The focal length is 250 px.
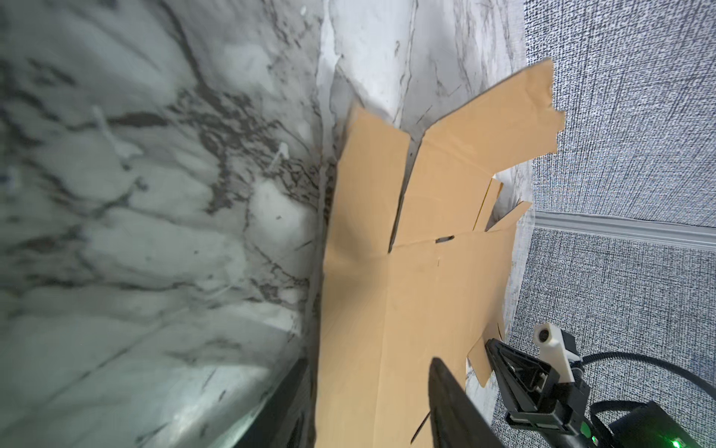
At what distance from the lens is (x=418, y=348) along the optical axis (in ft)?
0.579

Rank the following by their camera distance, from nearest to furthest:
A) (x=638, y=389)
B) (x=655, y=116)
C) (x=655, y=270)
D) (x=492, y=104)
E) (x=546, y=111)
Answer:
(x=492, y=104) → (x=546, y=111) → (x=655, y=116) → (x=638, y=389) → (x=655, y=270)

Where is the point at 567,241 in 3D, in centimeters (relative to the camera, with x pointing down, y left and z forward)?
(3.0, -56.0, 70.7)

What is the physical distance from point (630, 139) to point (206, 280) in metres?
0.651

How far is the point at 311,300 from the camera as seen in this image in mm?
99

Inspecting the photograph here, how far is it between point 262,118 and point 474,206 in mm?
193

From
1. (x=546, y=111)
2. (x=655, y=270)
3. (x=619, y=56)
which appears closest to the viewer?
(x=546, y=111)

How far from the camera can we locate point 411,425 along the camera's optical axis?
0.185 meters

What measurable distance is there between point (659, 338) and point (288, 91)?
0.873m

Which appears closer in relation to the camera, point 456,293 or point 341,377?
point 341,377

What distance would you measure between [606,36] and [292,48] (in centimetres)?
44.8

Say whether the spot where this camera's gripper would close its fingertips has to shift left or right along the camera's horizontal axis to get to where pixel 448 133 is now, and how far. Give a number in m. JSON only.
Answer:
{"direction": "right", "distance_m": 0.046}

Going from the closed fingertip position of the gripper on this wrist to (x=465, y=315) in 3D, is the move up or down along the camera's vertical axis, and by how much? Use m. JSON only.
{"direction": "down", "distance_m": 0.033}

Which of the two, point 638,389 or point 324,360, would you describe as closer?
point 324,360

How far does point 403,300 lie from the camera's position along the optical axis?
0.483ft

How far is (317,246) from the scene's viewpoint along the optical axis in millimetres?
98

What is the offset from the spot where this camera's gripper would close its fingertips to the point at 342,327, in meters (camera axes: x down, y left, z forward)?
(-0.012, 0.010, 0.014)

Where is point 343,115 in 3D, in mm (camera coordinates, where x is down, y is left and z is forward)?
(-42, 10, 98)

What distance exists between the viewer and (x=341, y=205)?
9.7 cm

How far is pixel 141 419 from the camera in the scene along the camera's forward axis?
0.201ft

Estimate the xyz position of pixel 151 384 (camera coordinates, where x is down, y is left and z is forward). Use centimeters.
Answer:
(3.6, 5.4, 6.2)

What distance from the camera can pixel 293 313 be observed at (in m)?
0.093

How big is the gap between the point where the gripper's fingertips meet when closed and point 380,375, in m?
0.051

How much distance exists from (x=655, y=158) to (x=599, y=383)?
0.475 m

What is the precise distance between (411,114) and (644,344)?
80.3 centimetres

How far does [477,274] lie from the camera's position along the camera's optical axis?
0.278m
